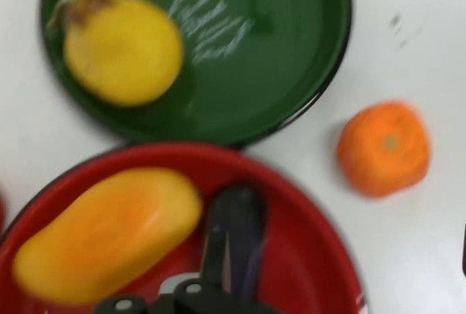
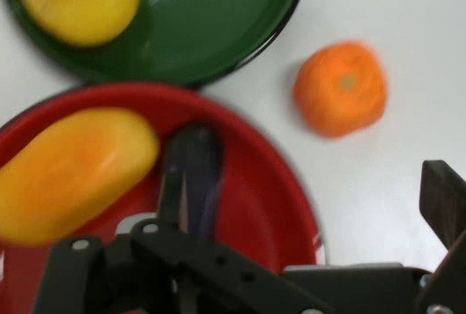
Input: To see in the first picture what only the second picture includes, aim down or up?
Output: Down.
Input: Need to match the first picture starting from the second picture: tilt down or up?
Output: Up.
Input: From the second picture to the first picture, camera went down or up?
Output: Up.
